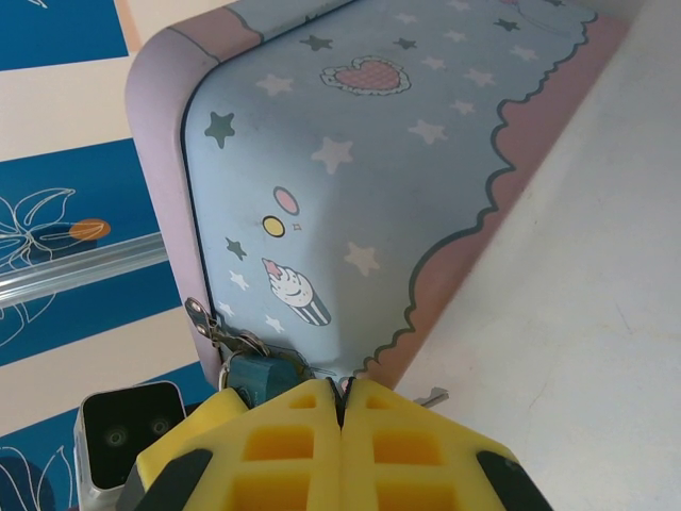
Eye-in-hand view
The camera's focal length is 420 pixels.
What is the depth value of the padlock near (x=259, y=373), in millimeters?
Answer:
About 117 mm
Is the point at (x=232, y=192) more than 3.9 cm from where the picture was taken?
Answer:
Yep
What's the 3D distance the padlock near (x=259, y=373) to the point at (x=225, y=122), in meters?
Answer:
About 0.069 m
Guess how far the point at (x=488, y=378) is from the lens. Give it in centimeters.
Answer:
About 24.6 cm
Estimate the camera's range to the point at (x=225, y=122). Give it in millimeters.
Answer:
About 83 mm
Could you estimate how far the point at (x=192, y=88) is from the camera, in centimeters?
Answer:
About 8.4 cm
